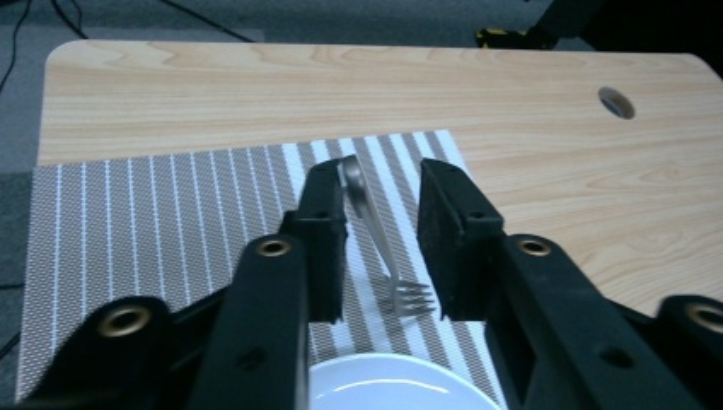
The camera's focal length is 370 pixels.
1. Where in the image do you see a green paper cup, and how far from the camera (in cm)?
no green paper cup visible
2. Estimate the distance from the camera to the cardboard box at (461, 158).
not in view
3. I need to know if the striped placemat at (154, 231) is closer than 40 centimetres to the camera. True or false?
true
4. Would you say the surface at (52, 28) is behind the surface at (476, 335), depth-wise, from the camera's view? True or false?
true
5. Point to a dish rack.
not visible
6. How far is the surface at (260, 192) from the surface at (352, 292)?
9.2 centimetres
